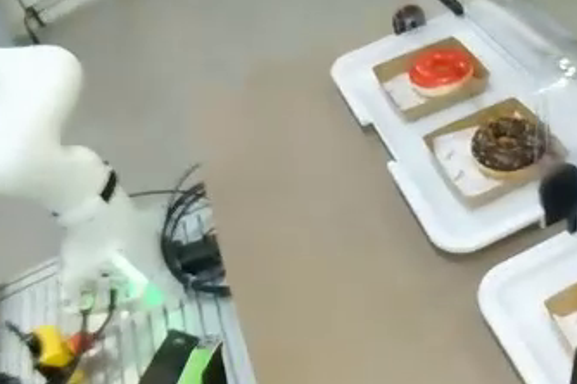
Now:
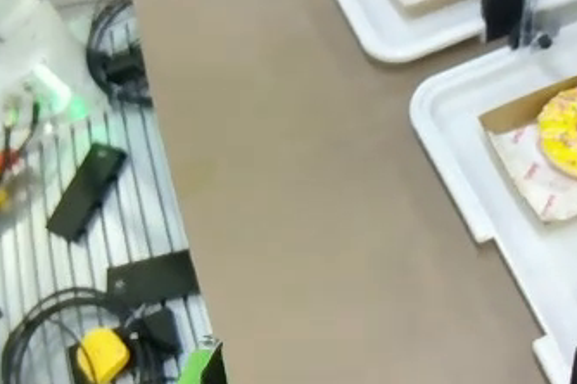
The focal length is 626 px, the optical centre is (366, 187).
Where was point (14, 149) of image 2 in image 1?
[91, 332]
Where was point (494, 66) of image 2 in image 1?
[556, 251]
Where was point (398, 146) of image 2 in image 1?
[469, 333]
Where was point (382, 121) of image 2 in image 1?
[453, 311]
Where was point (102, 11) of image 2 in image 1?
[176, 201]
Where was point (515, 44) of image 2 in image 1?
[573, 227]
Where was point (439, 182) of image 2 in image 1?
[510, 365]
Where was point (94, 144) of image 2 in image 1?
[170, 331]
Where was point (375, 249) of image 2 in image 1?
out of view
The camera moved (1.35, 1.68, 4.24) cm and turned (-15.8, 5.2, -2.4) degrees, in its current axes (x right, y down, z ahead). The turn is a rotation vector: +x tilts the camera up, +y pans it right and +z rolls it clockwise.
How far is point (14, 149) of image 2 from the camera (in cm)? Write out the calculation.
In image 1: (91, 332)
Lens distortion: too large to triangulate
Depth ≈ 85.1 cm
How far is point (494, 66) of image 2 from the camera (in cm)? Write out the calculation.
In image 1: (556, 251)
Lens distortion: too large to triangulate
Depth ≈ 61.7 cm
